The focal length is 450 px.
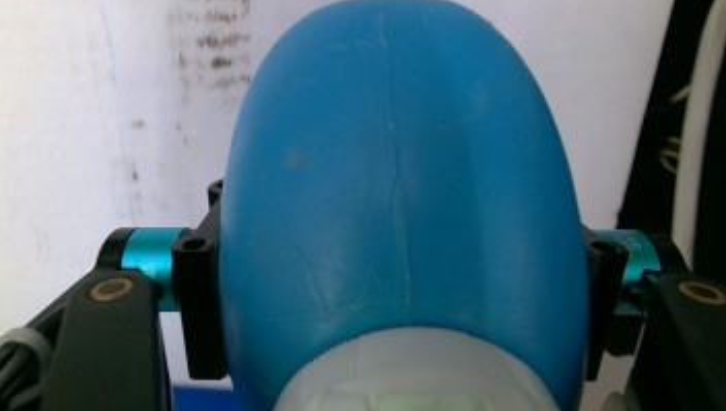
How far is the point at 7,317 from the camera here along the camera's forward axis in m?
0.287

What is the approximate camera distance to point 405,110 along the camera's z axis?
7.3 cm

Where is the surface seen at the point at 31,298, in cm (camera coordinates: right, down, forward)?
(-21.9, 6.1, 28.3)

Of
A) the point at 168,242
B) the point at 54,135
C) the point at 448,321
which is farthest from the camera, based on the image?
the point at 54,135

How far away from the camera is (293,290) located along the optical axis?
0.219 ft

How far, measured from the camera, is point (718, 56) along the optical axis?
321mm

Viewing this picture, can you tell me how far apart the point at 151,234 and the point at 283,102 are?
1.62 inches

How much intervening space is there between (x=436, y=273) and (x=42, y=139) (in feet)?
0.900

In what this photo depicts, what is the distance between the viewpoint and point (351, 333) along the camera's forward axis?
0.211ft

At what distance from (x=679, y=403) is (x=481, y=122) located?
1.92 inches

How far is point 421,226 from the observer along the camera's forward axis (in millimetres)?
68

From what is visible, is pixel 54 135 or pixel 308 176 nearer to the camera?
pixel 308 176

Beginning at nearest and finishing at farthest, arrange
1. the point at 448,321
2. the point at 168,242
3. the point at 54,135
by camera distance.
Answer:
the point at 448,321, the point at 168,242, the point at 54,135

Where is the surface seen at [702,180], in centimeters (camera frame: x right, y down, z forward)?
(25.2, -1.9, 34.5)

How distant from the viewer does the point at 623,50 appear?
9.77 inches

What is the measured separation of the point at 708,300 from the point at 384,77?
6.3cm

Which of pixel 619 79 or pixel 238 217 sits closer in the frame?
pixel 238 217

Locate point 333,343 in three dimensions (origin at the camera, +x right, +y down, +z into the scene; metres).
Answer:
(-0.004, 0.020, 0.064)

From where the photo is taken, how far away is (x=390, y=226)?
0.223ft

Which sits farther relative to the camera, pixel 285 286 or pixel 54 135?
pixel 54 135

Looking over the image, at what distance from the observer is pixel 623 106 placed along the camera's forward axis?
0.848ft

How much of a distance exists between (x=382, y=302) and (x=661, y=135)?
0.367m
